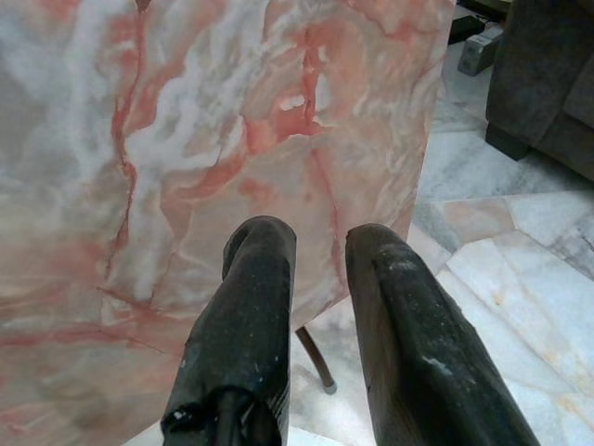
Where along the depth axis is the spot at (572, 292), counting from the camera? 34.0 inches.
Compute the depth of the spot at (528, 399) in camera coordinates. 29.2 inches.
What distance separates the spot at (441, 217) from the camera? 39.9 inches.
